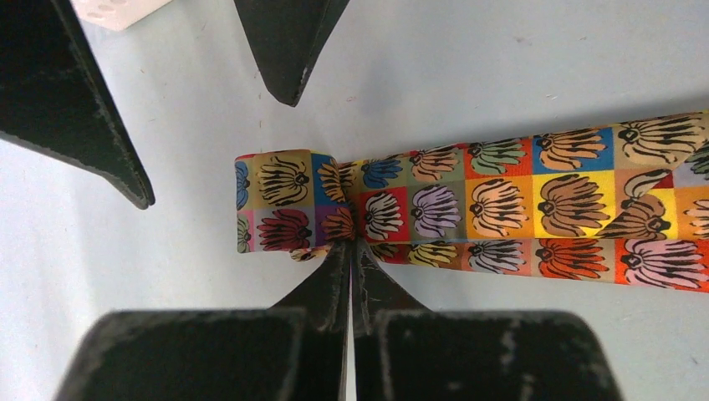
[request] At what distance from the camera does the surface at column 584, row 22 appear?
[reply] About 11.9 centimetres
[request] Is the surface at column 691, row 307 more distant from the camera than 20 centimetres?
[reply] No
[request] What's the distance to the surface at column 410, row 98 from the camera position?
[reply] About 15.1 centimetres
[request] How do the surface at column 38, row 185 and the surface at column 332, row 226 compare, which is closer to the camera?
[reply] The surface at column 332, row 226
